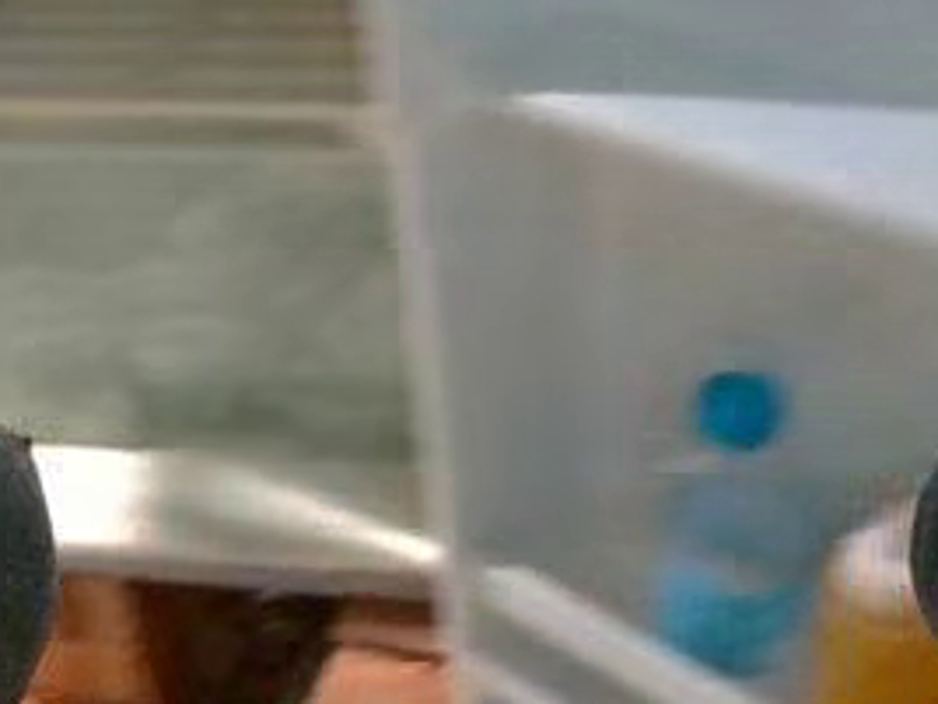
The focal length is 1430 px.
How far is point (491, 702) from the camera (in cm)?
64.9
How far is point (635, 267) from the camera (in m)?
0.535
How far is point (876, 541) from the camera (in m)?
0.508
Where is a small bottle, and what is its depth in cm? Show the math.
Position in the image: (736, 565)
Endpoints: (665, 513), (817, 535)
Span in the image = sqrt((817 - 665)^2 + (535 - 513)^2) = 154 px
Real span ≈ 5.6 cm
Distance from the camera = focal length * real span / span in the image = 1430 * 5.6 / 154 = 52.0 cm
